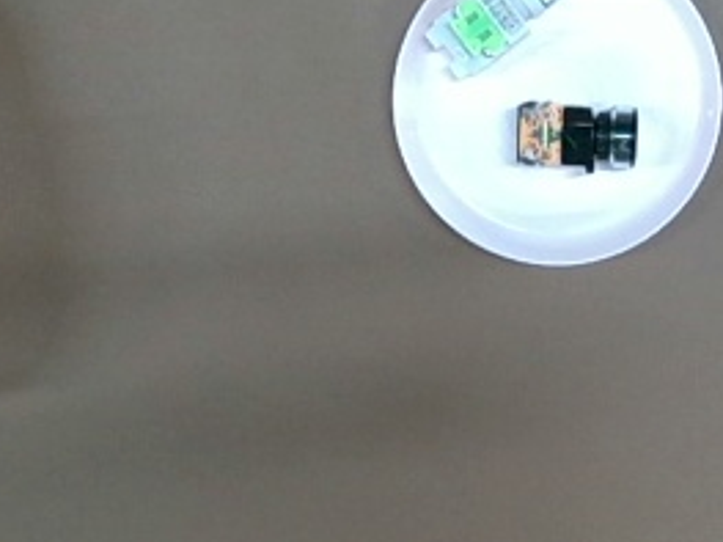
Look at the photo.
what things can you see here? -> a round white plate, two small switch-like parts, a brown surface
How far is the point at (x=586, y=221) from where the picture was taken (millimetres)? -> 606 mm
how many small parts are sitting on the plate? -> there are two small parts on the plate.
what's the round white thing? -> it's a plate or shallow dish.
